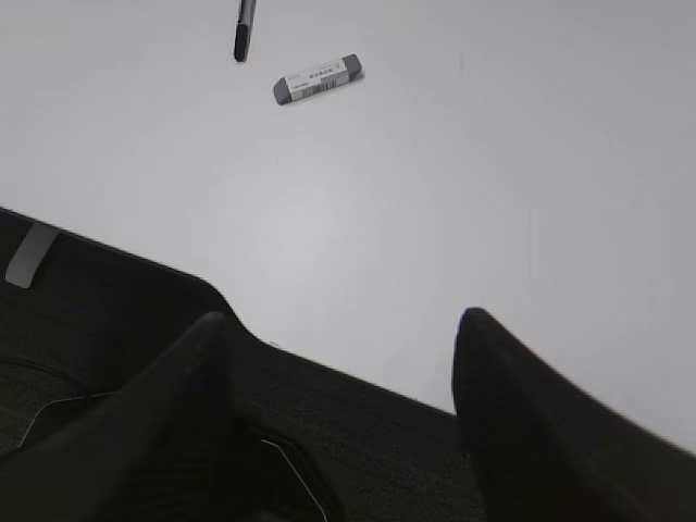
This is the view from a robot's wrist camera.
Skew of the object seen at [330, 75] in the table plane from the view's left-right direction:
21°
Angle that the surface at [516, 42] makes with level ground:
0°
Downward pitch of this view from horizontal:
71°
